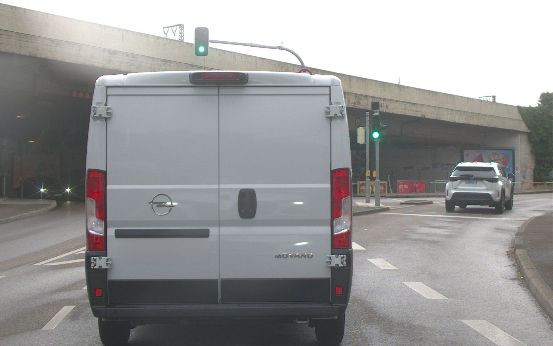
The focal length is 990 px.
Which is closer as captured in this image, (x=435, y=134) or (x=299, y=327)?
(x=299, y=327)

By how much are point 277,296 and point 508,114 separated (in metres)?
63.4

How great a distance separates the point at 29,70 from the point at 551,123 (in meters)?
44.8

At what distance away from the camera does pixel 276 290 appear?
7.25m

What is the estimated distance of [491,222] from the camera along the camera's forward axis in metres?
25.4

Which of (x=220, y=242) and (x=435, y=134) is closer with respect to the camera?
(x=220, y=242)

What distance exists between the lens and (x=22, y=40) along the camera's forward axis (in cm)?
3665

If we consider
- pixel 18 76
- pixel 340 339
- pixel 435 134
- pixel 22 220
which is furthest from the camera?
pixel 435 134

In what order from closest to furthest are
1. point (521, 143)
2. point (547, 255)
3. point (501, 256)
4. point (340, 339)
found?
point (340, 339)
point (547, 255)
point (501, 256)
point (521, 143)

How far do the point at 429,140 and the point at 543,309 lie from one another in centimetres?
6031

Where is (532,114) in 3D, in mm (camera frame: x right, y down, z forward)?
(18570, -3934, 71179)

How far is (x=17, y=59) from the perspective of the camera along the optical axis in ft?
127

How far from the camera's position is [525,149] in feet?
235

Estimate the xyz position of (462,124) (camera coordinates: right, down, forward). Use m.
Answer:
(12.74, -3.05, 66.89)

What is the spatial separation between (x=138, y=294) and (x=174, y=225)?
560 mm

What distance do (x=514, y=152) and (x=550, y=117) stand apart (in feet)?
13.6

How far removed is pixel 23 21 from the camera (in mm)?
36705

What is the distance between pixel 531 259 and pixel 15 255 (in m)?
8.59

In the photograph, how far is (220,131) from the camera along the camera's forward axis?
730 cm

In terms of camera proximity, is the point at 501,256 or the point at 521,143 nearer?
the point at 501,256

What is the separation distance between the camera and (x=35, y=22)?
122 ft

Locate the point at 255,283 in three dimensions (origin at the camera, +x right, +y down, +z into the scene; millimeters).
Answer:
(-142, 839, 7304)

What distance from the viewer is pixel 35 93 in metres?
42.0
